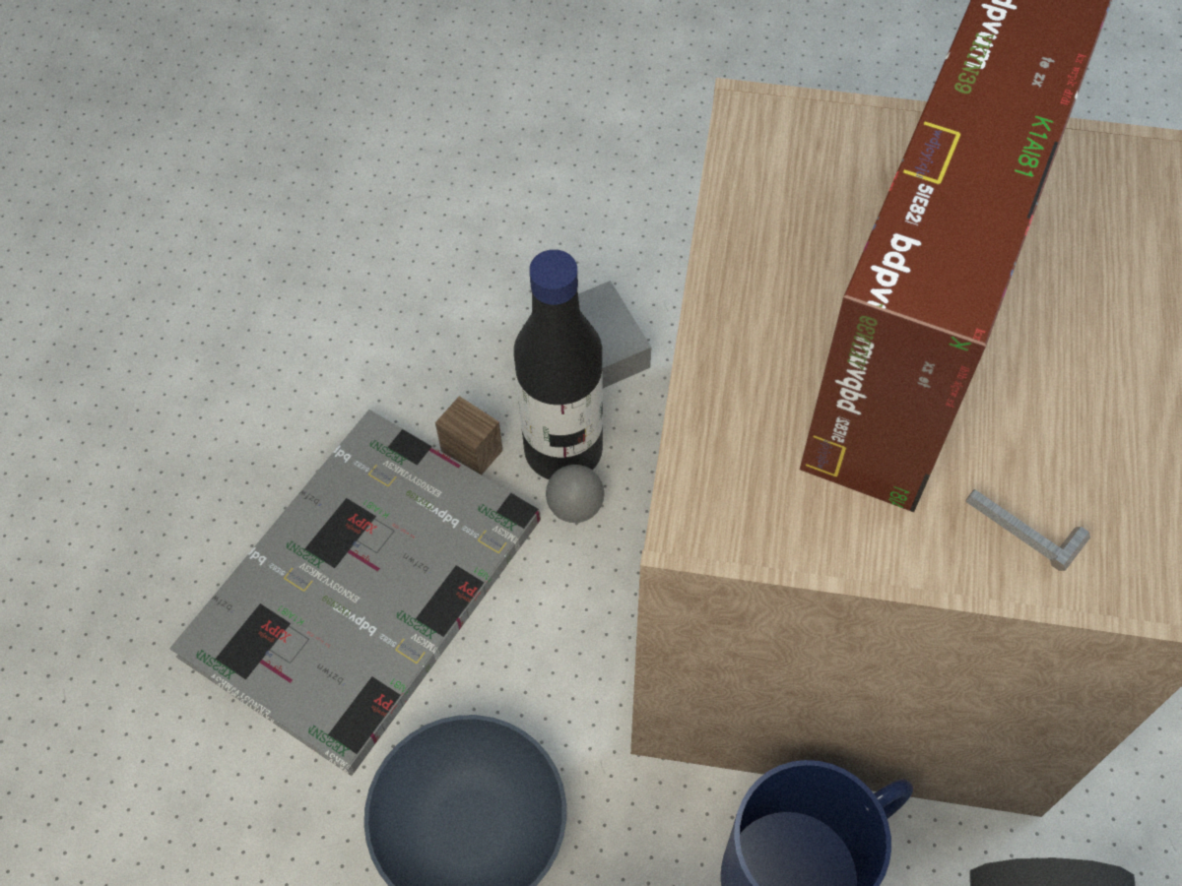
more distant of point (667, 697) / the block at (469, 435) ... block at (469, 435)
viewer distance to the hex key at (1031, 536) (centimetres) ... 69.1
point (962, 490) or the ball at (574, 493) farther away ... ball at (574, 493)
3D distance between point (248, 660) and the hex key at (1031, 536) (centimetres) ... 54.9
